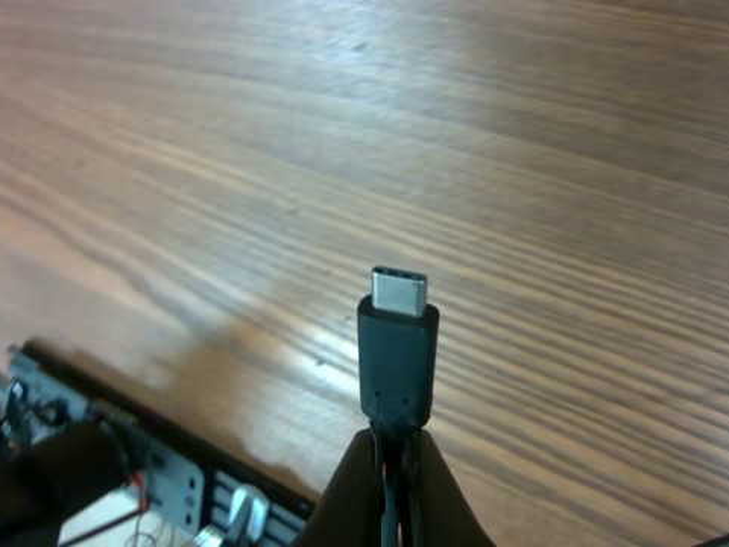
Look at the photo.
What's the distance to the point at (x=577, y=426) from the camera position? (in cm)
25.4 cm

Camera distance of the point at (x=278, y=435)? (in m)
0.356 m

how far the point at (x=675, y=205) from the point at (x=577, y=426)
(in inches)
4.8 in

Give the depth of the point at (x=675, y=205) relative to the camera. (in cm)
21.2 cm

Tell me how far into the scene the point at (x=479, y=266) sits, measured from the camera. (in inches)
10.3 in

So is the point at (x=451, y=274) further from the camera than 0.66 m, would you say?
nope

